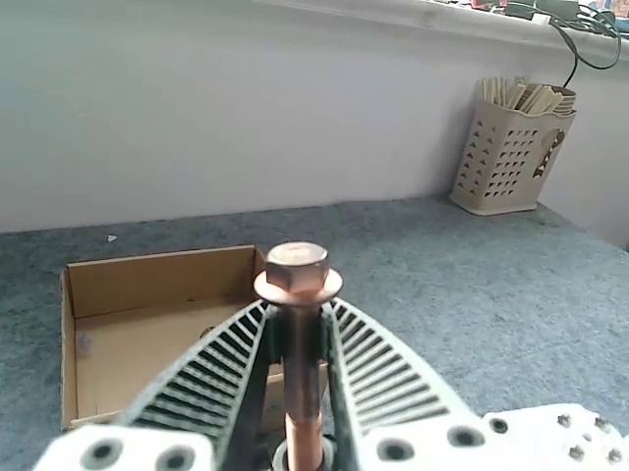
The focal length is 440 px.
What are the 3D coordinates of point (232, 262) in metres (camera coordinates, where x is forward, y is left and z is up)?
(0.395, 0.074, -0.024)

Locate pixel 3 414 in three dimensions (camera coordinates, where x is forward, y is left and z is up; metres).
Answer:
(0.280, 0.198, -0.114)

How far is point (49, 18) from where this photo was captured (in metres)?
0.368

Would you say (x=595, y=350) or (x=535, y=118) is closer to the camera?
(x=595, y=350)

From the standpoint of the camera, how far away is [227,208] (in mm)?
542

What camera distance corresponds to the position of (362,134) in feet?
1.876

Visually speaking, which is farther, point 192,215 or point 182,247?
point 192,215

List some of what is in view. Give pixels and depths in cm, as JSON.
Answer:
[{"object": "beige slotted basket", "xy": [512, 147], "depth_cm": 60.7}]

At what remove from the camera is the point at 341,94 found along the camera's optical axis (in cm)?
52.6

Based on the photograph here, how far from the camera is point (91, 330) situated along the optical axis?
34.8 centimetres

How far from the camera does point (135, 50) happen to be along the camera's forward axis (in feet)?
1.340

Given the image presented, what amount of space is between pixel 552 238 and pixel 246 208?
431 millimetres

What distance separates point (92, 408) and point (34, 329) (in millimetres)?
100

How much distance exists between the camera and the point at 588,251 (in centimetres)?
61.3

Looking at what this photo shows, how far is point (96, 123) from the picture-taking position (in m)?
0.428

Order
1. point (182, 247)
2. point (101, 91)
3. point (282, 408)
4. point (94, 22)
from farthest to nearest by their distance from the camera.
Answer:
1. point (182, 247)
2. point (101, 91)
3. point (94, 22)
4. point (282, 408)

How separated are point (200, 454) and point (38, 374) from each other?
30.4 cm

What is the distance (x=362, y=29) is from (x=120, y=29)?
0.819 feet
